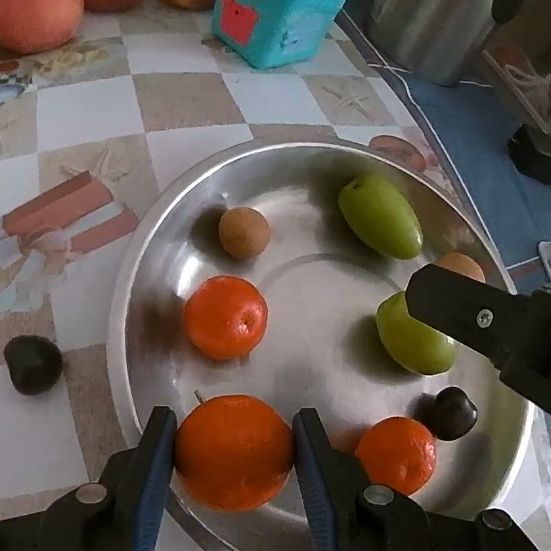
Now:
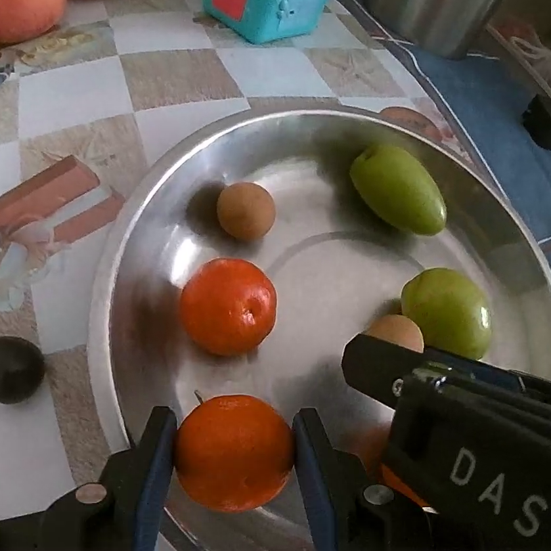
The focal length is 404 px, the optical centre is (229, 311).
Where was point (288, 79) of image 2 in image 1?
[287, 106]
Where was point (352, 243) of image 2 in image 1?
[337, 264]
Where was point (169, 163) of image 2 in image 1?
[180, 189]
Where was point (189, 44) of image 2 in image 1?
[197, 67]
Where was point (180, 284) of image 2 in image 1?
[185, 296]
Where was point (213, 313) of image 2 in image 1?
[214, 324]
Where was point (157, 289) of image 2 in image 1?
[165, 299]
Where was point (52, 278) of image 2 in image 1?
[70, 284]
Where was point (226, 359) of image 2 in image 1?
[222, 364]
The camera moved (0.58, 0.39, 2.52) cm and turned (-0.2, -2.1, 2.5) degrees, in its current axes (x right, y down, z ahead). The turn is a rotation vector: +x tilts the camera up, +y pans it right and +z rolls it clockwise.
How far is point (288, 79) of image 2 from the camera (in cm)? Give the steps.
In image 1: (287, 106)
Lens distortion: too large to triangulate
Depth: about 23.6 cm
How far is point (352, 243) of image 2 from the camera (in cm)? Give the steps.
In image 1: (337, 264)
Lens distortion: too large to triangulate
Depth: about 19.7 cm
